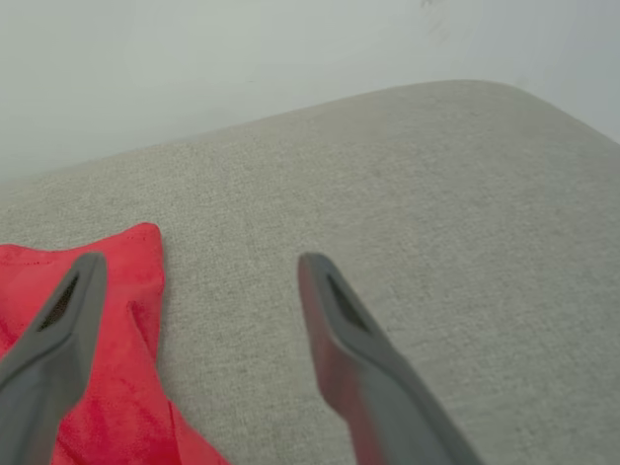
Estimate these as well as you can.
Question: Given point (x=202, y=151) and point (x=39, y=369), return the one closer to the camera. Use a full sentence.
Answer: When point (x=202, y=151) and point (x=39, y=369) are compared by distance to the camera, the closer is point (x=39, y=369).

Question: For this image, determine the depth of point (x=299, y=382). Use a full sentence.
Answer: The depth of point (x=299, y=382) is 217 mm.

Question: Is point (x=280, y=329) more remote from the camera than point (x=412, y=31)? Reply YES or NO.
Answer: NO

Question: Based on this photo, what's the distance between point (x=39, y=369) and point (x=270, y=236)? Use a full sentence.
Answer: Going straight from point (x=39, y=369) to point (x=270, y=236) covers 223 mm.

Question: What is the distance between the camera and point (x=270, y=236)? Use a full sentence.
Answer: Point (x=270, y=236) has a depth from the camera of 292 mm.

Question: Between point (x=280, y=329) and point (x=6, y=289), what's the distance? Use a full sentence.
Answer: Measured in 3D, the distance from point (x=280, y=329) to point (x=6, y=289) is 158 mm.

